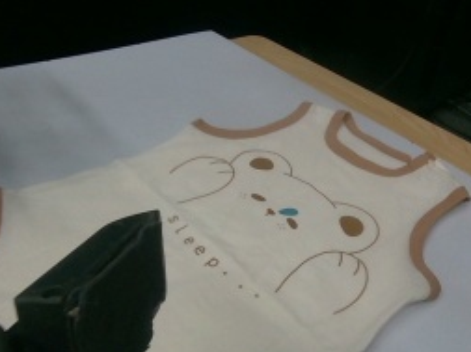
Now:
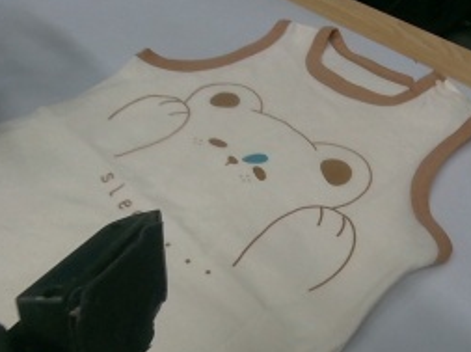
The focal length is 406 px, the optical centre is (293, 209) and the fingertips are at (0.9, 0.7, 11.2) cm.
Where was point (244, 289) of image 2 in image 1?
[285, 310]
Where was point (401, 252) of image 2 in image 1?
[402, 289]
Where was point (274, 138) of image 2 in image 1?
[302, 197]
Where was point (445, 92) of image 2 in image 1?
[436, 169]
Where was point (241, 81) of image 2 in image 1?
[274, 149]
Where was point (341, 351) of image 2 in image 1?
out of view
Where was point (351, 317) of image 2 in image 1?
[366, 334]
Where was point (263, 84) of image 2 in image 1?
[292, 153]
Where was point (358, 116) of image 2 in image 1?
[367, 183]
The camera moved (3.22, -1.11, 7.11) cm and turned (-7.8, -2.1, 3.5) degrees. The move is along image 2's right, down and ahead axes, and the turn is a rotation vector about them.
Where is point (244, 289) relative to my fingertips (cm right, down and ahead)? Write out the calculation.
In image 1: (285, 310)
Lens distortion: small
With the camera's turn undone = (285, 310) rotated by (7.8, 2.1, -3.5) degrees = (304, 253)
Shift in x = 304 - 244 = 60 px
Pixels from centre = 304 - 293 = 11 px
Depth = (focal length × move right - pixels from centre × move ahead) / shift = (406 × 3.22 - 11 × 7.11) / 60 = (1307.32 - 78.21) / 60 = 1229.11 / 60 = 20.5 cm
Right of the camera = (x - centre x) × depth / focal length = (244 - 293) × 20.5 / 406 = -2.5 cm
Down from the camera = (y - centre y) × depth / focal length = (289 - 209) × 20.5 / 406 = 4.0 cm
From the fingertips = (right, down, depth) - fingertips = (-2.5, 4.0, 20.5) - (0.9, 0.7, 11.2) = (-3.4, 3.3, 9.3) cm
Between the fingers? no
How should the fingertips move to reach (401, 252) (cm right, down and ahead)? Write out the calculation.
In image 1: (402, 289)
Lens distortion: small
With the camera's turn undone = (402, 289) rotated by (7.8, 2.1, -3.5) degrees = (419, 226)
Shift in y = 226 - 252 = -26 px
Pixels from centre = 226 - 209 = 17 px
Depth = (focal length × move down - pixels from centre × move ahead) / shift = (406 × (-1.11) - 17 × 7.11) / (-26) = (-450.66 - 120.87) / (-26) = -571.53 / (-26) = 22.0 cm
Right of the camera = (x - centre x) × depth / focal length = (401 - 293) × 22.0 / 406 = 5.9 cm
Down from the camera = (y - centre y) × depth / focal length = (252 - 209) × 22.0 / 406 = 2.3 cm
From the fingertips = (right, down, depth) - fingertips = (5.9, 2.3, 22.0) - (0.9, 0.7, 11.2) = (5.0, 1.6, 10.8) cm
Between the fingers? no
